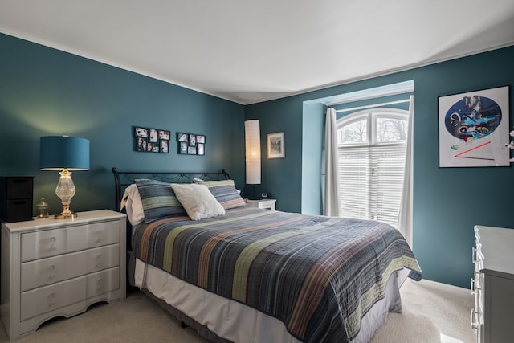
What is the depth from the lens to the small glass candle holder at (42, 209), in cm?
236.9
